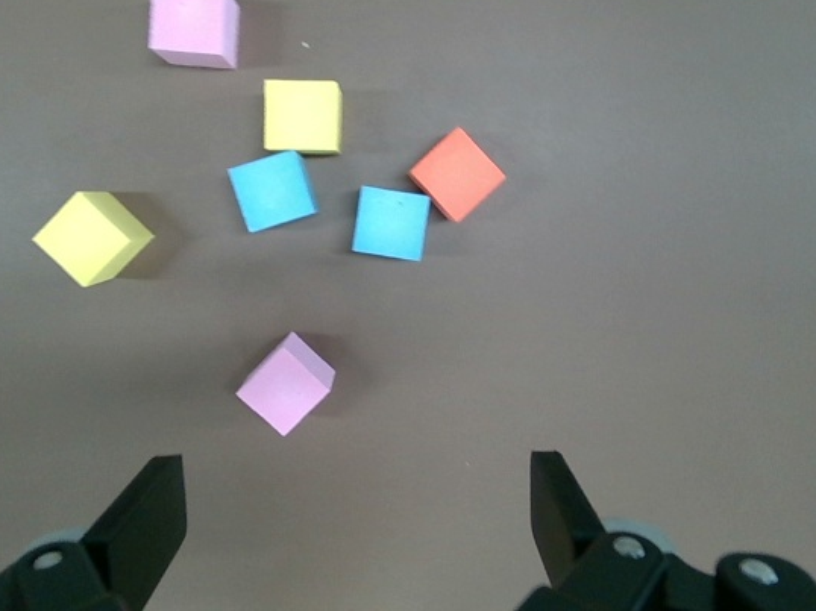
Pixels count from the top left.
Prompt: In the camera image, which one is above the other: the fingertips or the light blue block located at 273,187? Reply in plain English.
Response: The light blue block located at 273,187 appears above the fingertips in the camera image.

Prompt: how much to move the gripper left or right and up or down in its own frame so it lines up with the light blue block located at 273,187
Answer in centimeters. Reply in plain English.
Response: The gripper should go 9.4 cm left and 7.3 cm up.

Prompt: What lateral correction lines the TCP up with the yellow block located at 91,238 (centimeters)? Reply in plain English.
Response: Best guess: 25.5 cm left.

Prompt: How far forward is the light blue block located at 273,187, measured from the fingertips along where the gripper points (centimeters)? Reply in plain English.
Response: Close to 36.6 cm.

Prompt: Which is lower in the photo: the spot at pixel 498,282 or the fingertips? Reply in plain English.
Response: In the photo, the fingertips appear lower than the spot at pixel 498,282.

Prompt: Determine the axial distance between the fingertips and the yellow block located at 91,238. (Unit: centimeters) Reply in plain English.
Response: Close to 35.9 cm.

